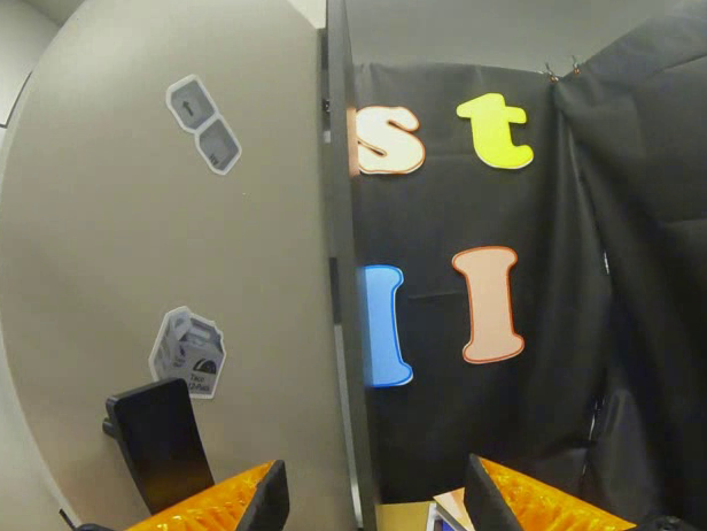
What depth would a depth sensor at the camera report for point column 514, row 214? A rough figure will do. Spell it out. Answer: eighty-five centimetres
What's farther from the viewpoint: point column 382, row 145 or point column 355, row 449? Answer: point column 382, row 145
Tell me the distance from the viewpoint to point column 598, row 100. A rough figure will do. Spell it out. Answer: sixty-nine centimetres
From the camera's point of view, is point column 401, row 64 or point column 619, row 153 farther away? Answer: point column 401, row 64
How far is point column 362, row 97 from me, looking through this camera? A rough figure will do. Spell it out. Answer: ninety centimetres
Find the real distance, not the image one, between point column 514, row 214 and point column 362, row 97. A rough figure will do. Spell it out. Answer: fifty-three centimetres
dist point column 619, row 153 to point column 401, row 64? A rough figure will do. Spell it out. Answer: sixty-six centimetres
